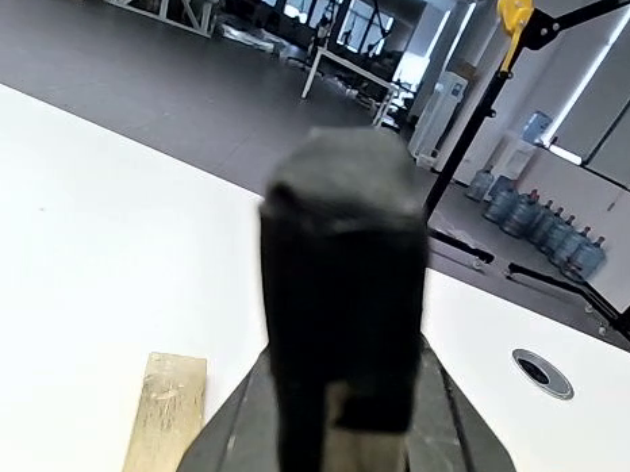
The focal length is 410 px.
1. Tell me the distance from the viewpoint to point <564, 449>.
24.8 centimeters.
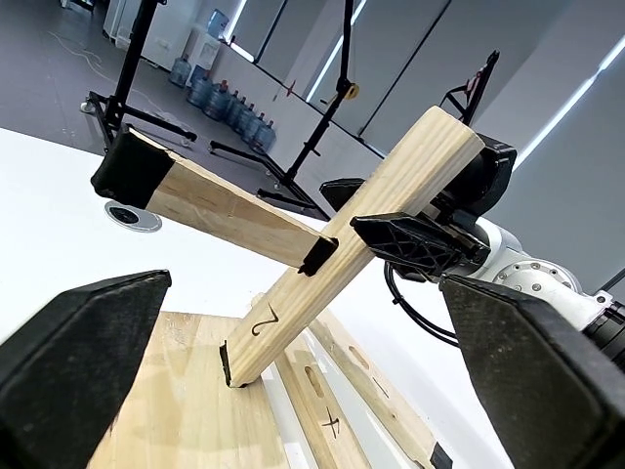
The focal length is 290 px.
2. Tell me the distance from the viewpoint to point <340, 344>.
34.3 centimeters.
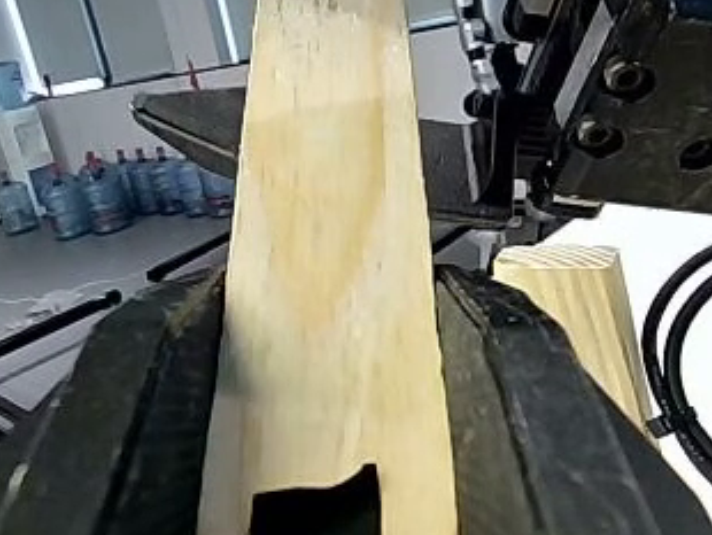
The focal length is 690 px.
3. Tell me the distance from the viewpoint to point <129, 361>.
6.9 centimeters.
